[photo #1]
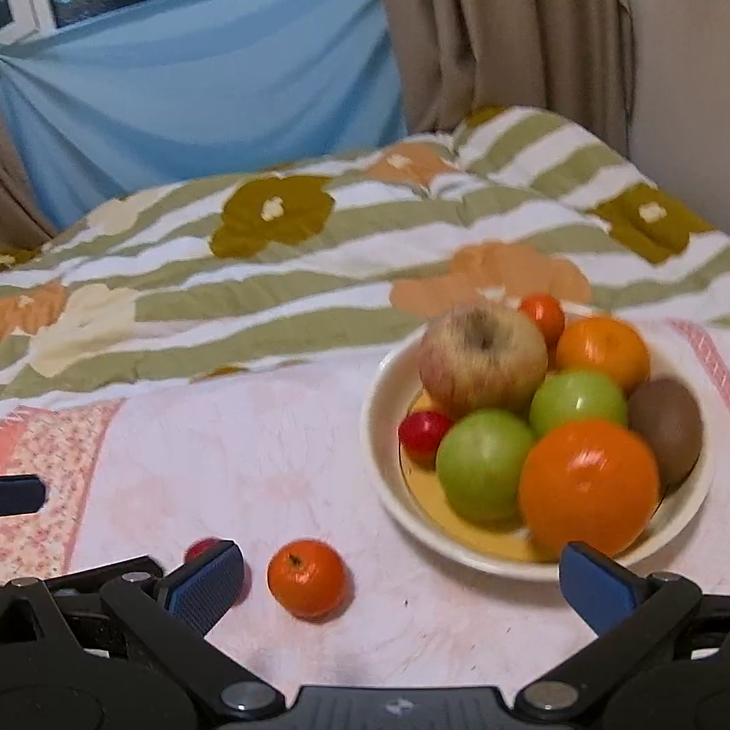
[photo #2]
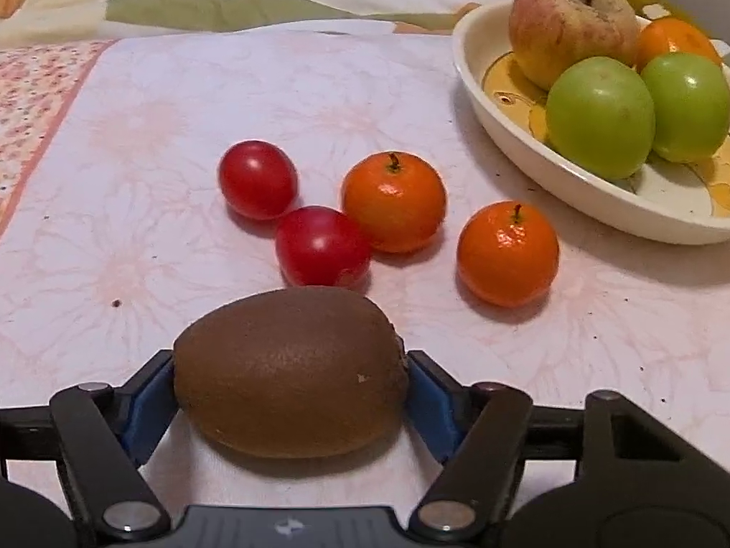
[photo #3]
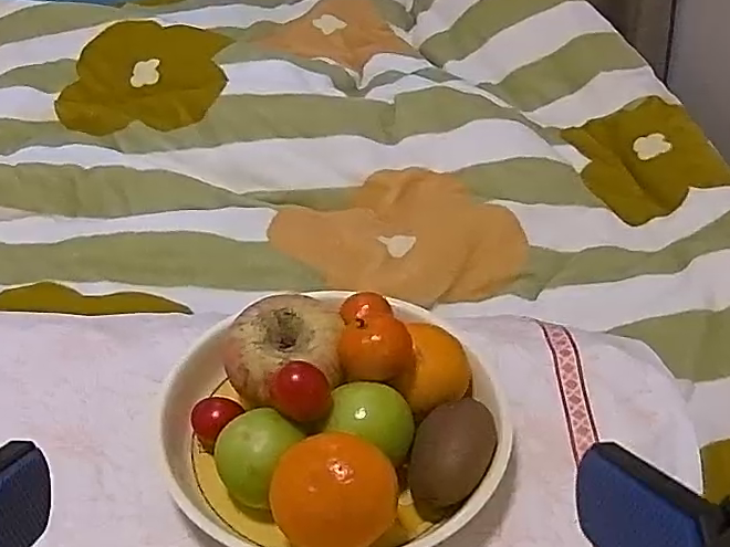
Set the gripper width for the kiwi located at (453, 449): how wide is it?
~0.042 m
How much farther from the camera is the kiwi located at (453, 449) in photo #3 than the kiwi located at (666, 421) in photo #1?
0.175 m
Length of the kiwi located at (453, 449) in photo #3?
~0.063 m
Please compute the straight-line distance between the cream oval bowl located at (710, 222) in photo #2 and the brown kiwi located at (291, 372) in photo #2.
~0.165 m
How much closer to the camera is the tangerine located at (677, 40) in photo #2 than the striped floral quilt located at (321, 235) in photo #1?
0.588 m
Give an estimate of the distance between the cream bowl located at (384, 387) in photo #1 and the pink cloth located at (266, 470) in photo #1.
~0.089 m
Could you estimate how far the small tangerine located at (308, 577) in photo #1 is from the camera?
~0.231 m
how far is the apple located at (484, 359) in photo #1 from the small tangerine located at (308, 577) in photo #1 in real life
~0.140 m
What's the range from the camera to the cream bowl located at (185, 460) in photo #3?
~0.456 m
